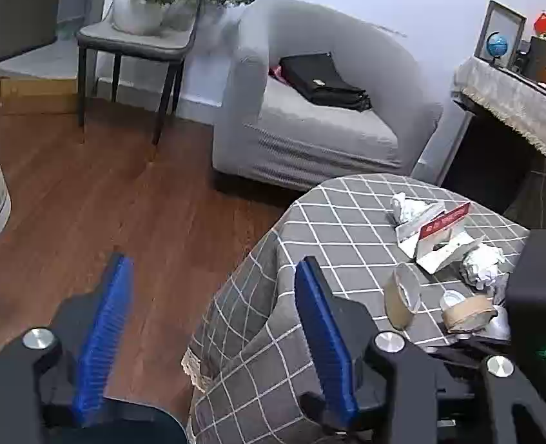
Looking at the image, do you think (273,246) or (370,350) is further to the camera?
(273,246)

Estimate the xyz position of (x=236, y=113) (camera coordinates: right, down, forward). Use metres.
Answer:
(-0.107, -0.328, 1.170)

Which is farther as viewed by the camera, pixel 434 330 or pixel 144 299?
pixel 144 299

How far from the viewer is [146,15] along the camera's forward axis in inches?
48.45

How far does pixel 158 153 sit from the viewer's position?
57.90 inches

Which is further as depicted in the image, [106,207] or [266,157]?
[266,157]

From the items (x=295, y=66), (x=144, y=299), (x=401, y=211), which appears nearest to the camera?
(x=401, y=211)

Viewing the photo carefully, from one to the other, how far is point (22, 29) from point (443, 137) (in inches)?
101.80

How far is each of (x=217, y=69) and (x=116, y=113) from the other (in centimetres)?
50.9

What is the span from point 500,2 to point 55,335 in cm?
210.9

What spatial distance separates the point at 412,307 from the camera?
32.4 cm

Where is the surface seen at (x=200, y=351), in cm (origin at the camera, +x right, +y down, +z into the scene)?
(-9.8, 18.7, 54.1)

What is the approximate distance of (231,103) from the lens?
116.4 cm

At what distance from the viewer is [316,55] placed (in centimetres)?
152.8

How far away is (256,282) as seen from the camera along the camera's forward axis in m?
0.411

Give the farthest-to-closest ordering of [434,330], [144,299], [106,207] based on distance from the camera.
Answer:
[106,207] → [144,299] → [434,330]

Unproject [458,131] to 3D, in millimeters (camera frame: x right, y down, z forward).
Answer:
(851, -370, 1619)

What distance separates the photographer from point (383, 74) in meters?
1.397

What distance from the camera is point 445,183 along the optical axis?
5.587 ft

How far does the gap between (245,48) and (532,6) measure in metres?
1.587

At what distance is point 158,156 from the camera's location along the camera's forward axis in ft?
4.759

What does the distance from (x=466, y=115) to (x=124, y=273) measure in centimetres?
178.8

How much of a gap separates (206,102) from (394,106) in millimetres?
892
